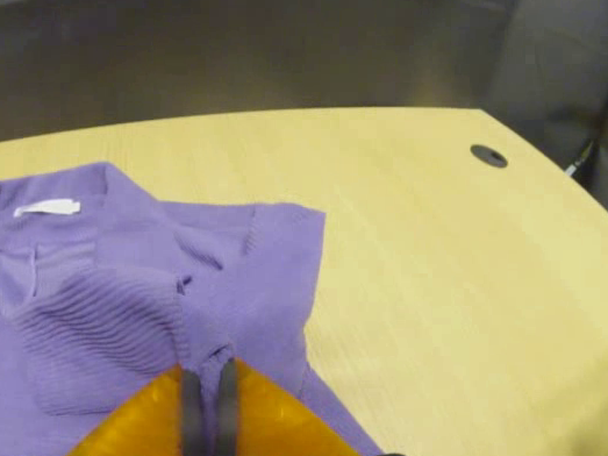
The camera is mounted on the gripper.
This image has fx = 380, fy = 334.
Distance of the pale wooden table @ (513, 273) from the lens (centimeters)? 29.4 cm
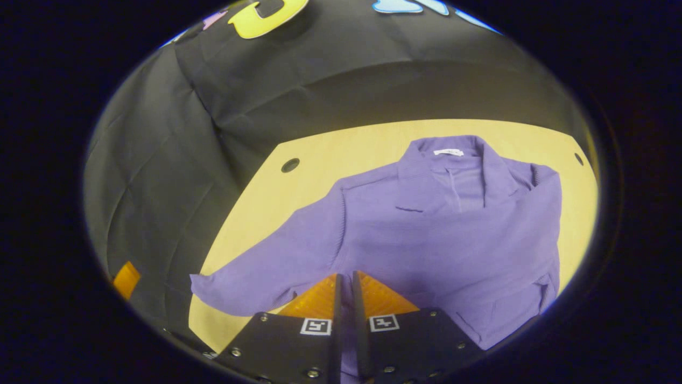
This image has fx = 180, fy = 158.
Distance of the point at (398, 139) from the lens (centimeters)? 34.5 cm
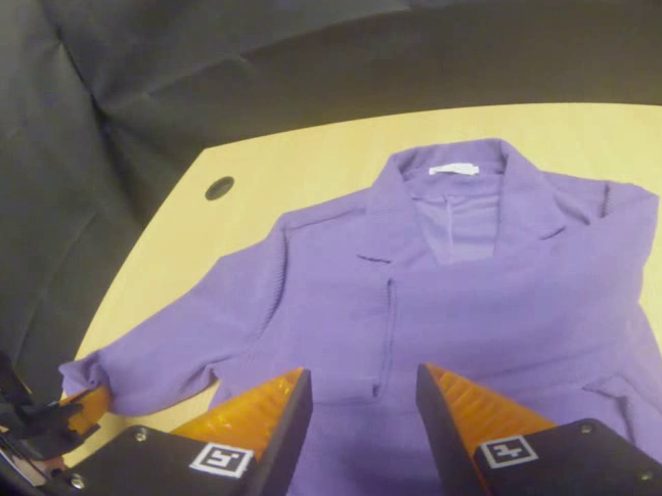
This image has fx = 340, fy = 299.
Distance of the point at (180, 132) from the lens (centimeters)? 63.0 cm
